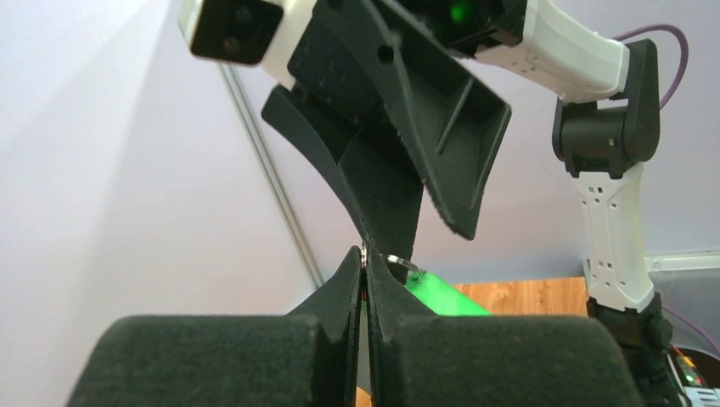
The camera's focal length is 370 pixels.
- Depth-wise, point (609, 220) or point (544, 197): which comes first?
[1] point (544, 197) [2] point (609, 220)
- [2] point (609, 220)
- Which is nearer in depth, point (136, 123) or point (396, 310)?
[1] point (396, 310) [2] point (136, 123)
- [1] point (396, 310)
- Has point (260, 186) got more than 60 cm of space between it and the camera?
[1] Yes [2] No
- [1] Yes
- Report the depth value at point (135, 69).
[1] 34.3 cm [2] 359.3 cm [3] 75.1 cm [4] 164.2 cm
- [3] 75.1 cm
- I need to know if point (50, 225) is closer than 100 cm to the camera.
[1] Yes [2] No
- [1] Yes
